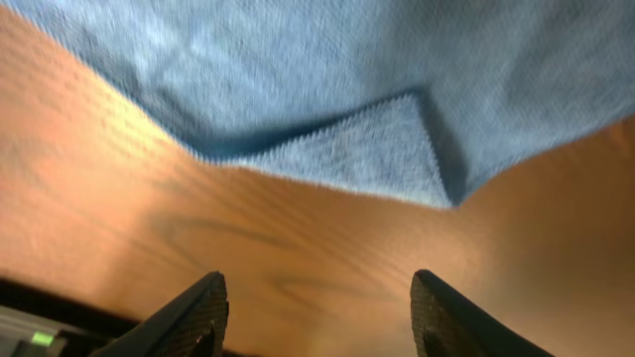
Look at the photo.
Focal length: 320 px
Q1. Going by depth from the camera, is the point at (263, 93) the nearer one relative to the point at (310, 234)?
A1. Yes.

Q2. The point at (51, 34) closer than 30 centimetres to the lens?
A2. Yes.

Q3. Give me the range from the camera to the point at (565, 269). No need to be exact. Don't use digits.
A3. Twenty-four centimetres.

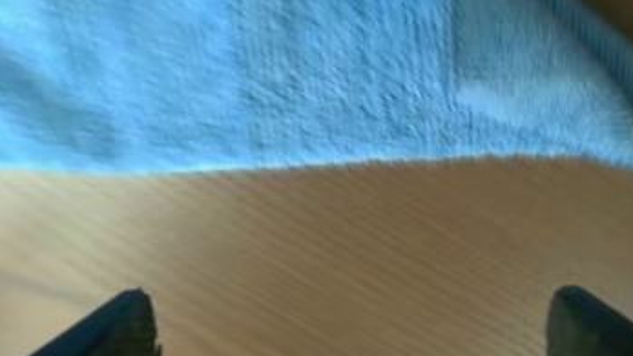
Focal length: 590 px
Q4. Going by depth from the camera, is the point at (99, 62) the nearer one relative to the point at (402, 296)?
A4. Yes.

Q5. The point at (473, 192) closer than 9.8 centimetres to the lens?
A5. No.

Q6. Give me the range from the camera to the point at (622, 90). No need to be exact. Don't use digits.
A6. Seventeen centimetres.

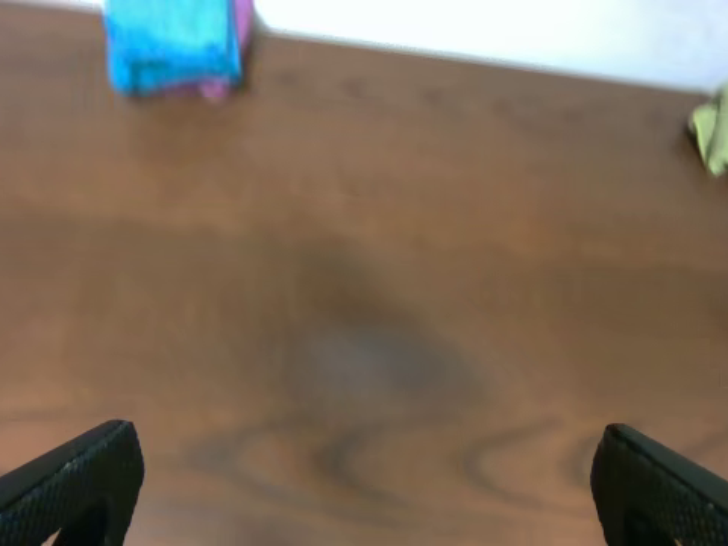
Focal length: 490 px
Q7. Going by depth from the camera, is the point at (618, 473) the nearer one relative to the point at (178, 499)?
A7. Yes.

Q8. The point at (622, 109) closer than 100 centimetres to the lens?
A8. Yes.

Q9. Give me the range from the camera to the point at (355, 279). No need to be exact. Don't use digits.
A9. Forty-nine centimetres.

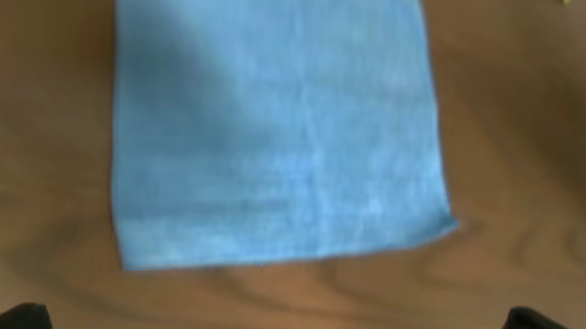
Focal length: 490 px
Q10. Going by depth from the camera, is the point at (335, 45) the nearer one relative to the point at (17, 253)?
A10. No.

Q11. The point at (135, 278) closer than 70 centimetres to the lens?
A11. Yes.

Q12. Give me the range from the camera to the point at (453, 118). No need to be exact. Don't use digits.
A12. Fifty centimetres.

